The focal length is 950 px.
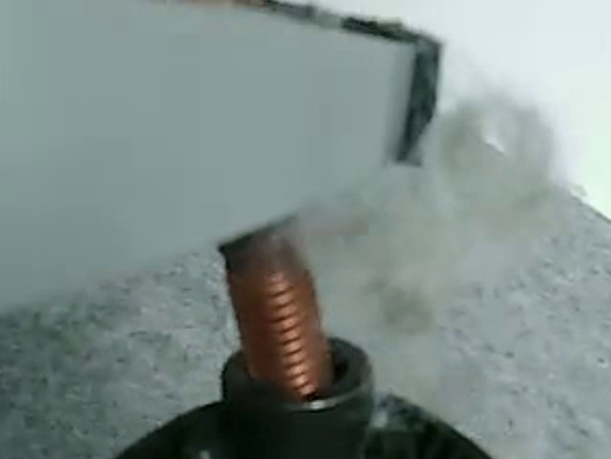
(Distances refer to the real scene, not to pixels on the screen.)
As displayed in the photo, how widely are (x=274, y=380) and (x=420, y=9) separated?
0.415 metres

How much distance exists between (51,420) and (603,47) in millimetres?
313

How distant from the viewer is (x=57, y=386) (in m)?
0.276

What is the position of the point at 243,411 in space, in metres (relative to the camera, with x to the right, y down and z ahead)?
(-0.007, 0.022, 0.115)

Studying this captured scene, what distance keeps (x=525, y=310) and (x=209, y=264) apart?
13.2cm

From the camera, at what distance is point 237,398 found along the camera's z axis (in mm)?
116

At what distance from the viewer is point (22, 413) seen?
0.263 m

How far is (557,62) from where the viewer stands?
465 mm

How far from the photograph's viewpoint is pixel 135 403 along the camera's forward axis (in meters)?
0.279

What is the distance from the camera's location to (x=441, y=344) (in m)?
0.347

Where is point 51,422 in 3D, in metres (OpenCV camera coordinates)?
(-0.069, 0.053, 0.264)

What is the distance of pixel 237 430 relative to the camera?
116 mm

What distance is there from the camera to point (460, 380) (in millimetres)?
333

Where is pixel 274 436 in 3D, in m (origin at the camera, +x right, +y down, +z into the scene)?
(-0.004, 0.025, 0.113)

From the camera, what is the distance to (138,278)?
0.326 m
